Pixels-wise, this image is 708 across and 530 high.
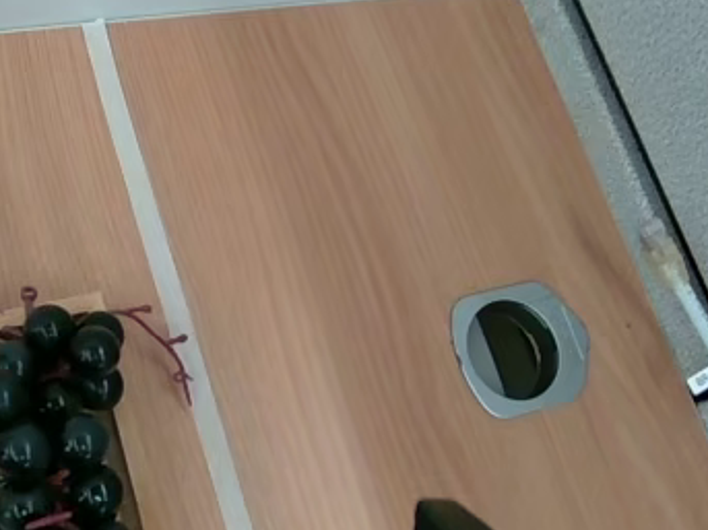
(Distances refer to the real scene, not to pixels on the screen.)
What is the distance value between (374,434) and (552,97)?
248 mm

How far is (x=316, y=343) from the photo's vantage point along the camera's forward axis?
40.0cm

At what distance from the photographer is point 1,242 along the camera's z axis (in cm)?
36.1

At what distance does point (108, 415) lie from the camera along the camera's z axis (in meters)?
0.341

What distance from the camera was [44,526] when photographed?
26.9 centimetres

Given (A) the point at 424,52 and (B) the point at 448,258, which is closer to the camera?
(B) the point at 448,258

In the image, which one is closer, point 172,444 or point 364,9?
point 172,444

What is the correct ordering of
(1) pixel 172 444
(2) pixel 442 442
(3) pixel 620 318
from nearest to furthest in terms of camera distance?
1. (1) pixel 172 444
2. (2) pixel 442 442
3. (3) pixel 620 318

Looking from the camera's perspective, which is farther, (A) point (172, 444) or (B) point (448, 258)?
(B) point (448, 258)

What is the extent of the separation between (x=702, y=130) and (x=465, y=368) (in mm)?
175

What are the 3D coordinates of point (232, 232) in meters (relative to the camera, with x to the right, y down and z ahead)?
(-0.062, -0.017, 0.406)

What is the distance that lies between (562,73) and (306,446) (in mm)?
287

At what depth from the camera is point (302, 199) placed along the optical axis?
42.7 cm

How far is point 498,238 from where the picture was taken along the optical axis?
46.2 cm

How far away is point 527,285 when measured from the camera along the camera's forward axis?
18.00 inches

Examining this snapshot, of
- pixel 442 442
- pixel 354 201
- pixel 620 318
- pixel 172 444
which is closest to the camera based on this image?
pixel 172 444

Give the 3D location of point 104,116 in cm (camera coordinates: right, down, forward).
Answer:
(-12.8, -7.6, 40.4)

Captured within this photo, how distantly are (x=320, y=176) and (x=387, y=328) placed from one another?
0.090 m

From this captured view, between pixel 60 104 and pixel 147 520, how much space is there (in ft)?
0.696

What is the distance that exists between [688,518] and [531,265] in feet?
0.529

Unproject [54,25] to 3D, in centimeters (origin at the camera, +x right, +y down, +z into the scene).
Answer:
(-15.7, -12.6, 41.3)

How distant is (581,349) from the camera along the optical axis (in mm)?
456

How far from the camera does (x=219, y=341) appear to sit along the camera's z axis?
0.383 metres
